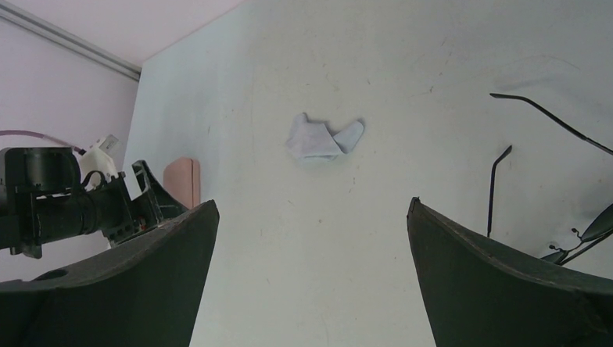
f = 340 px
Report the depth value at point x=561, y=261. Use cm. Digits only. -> 26.6
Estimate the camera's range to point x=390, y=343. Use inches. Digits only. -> 13.9
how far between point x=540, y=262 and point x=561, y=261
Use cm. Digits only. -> 23.9
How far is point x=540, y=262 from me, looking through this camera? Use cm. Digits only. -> 8.4
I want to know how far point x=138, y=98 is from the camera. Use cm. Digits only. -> 86.4
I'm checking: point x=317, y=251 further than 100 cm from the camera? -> no
